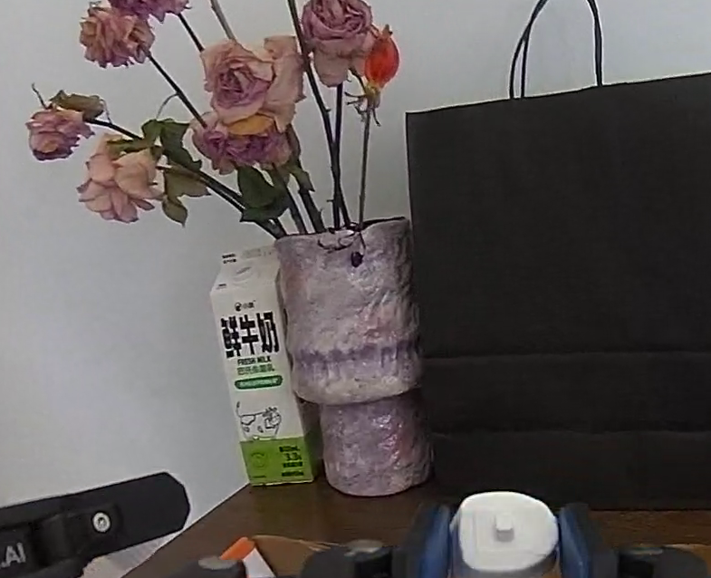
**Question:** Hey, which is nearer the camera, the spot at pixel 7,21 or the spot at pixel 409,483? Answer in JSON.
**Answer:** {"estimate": "spot at pixel 409,483"}

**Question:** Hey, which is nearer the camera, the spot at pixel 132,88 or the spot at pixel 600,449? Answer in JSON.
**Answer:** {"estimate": "spot at pixel 600,449"}

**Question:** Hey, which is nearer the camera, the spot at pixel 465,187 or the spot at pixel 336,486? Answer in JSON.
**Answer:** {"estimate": "spot at pixel 465,187"}

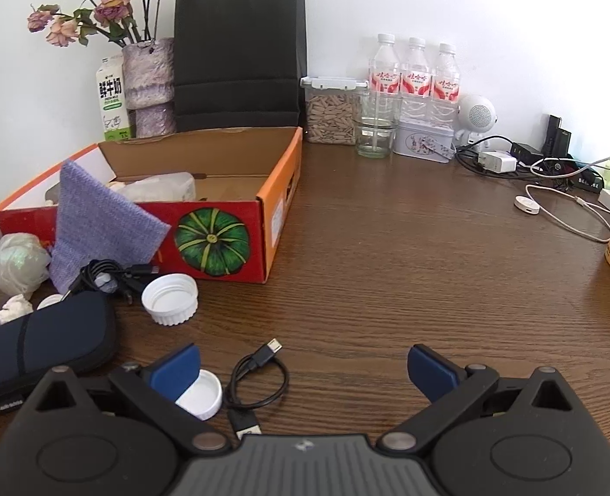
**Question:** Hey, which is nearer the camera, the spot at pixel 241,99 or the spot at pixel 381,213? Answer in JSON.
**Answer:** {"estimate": "spot at pixel 381,213"}

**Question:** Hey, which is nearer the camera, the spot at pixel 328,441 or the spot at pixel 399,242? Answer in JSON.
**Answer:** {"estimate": "spot at pixel 328,441"}

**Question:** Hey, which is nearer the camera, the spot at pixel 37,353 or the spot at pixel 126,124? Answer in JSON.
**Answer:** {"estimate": "spot at pixel 37,353"}

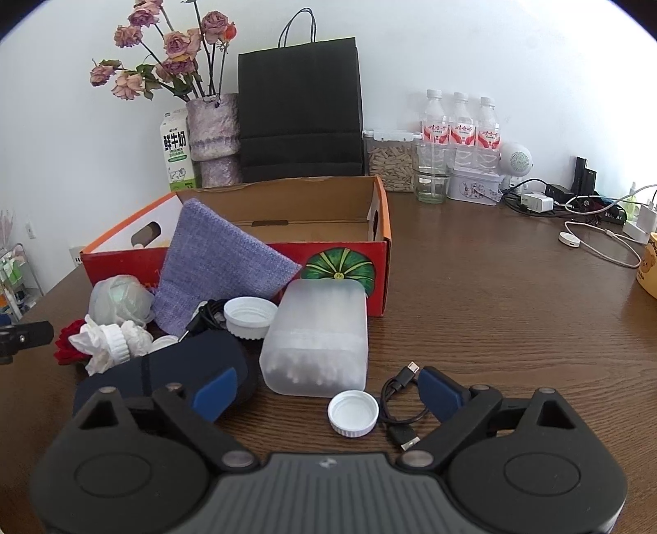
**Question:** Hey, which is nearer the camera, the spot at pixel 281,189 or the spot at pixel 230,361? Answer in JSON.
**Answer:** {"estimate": "spot at pixel 230,361"}

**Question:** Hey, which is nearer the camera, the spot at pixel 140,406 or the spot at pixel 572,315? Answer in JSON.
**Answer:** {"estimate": "spot at pixel 140,406"}

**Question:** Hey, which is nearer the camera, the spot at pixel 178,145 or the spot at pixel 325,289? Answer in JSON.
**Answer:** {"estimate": "spot at pixel 325,289"}

